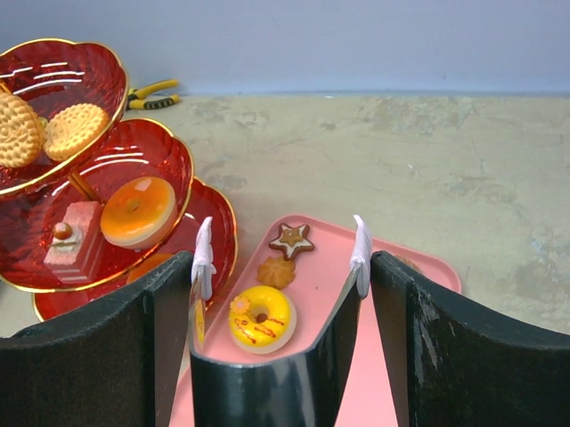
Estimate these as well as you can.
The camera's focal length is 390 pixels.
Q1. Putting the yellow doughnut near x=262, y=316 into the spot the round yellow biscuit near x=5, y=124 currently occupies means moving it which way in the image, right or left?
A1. left

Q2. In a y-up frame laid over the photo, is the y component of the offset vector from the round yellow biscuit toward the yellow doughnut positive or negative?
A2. negative

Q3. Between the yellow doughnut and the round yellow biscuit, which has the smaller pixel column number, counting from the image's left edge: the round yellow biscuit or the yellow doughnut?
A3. the round yellow biscuit

